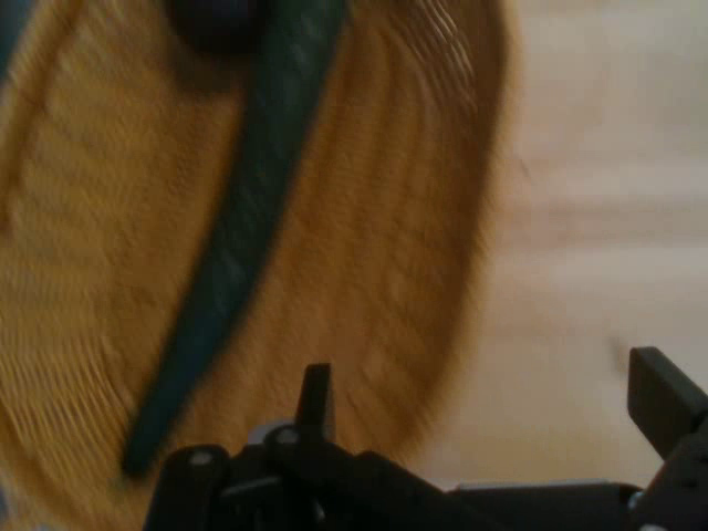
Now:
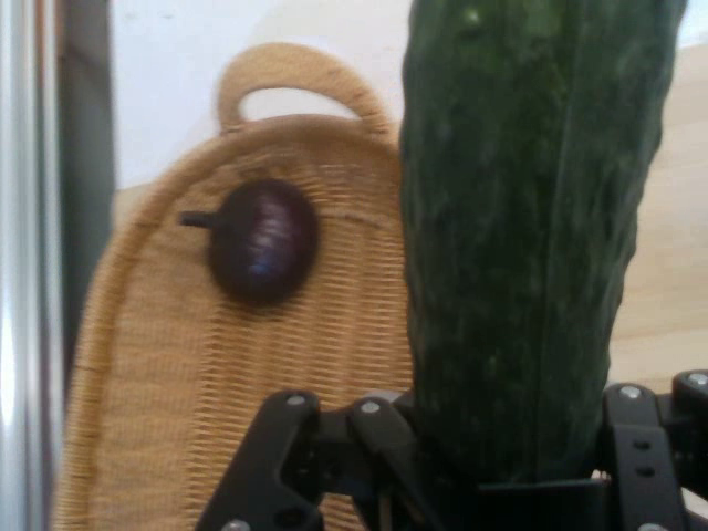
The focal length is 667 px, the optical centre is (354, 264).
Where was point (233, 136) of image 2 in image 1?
out of view
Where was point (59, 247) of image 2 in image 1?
out of view
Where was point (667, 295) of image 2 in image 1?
[663, 122]
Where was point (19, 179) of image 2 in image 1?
out of view
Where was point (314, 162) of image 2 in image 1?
out of view
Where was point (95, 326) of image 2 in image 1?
[38, 55]
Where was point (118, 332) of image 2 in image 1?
[61, 77]
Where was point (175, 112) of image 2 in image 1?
out of view
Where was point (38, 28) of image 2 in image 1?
out of view
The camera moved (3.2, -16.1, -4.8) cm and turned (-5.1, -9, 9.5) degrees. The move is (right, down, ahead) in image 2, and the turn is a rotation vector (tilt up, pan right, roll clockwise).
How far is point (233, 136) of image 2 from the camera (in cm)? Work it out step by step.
Same point in image 1: out of view, so can't triangulate
Depth ~ 40.3 cm
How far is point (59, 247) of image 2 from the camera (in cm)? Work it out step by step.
Same point in image 1: out of view, so can't triangulate
Depth ~ 55.4 cm
